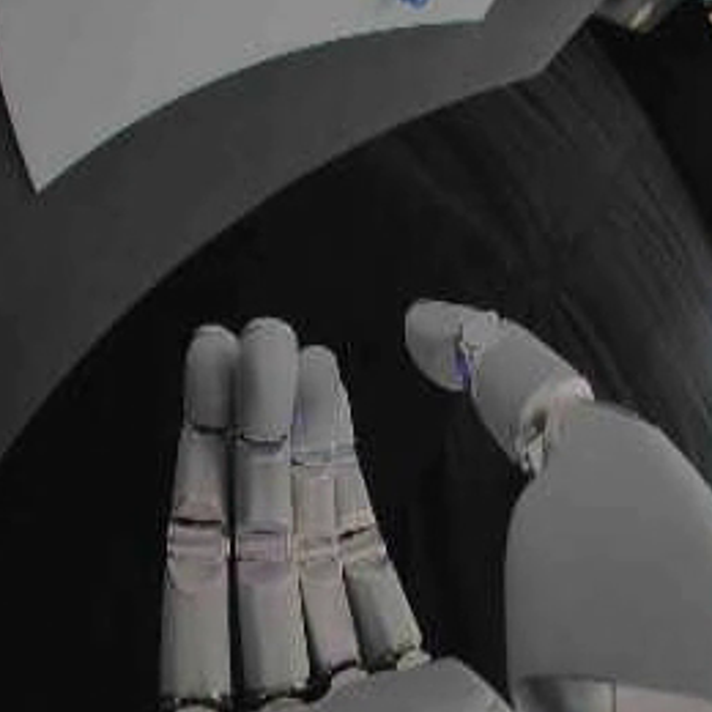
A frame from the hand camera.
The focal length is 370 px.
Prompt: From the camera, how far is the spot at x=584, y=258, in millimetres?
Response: 938 mm

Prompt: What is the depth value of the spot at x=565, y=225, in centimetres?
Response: 94.4 cm

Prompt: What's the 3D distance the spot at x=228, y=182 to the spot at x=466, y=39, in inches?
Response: 11.7 in

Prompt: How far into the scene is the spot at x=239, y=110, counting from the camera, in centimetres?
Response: 22.5 cm

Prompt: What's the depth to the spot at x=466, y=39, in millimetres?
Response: 366 mm

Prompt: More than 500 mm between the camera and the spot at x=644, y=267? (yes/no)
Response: yes

